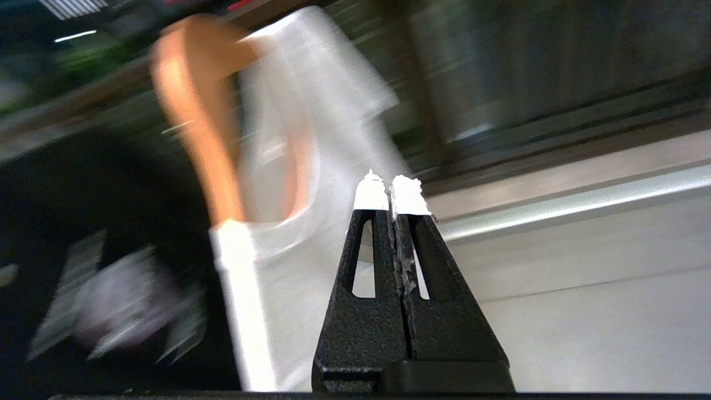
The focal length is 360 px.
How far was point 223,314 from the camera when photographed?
0.742 metres

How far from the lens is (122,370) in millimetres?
549

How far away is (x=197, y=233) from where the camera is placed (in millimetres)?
699

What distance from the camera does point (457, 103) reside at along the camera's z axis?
2.940 ft

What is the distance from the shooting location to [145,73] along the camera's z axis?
29.16 inches

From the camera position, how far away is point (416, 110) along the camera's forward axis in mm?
902

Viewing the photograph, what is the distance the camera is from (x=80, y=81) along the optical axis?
2.563 ft

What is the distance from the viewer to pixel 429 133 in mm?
976

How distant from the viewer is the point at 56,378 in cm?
47.7
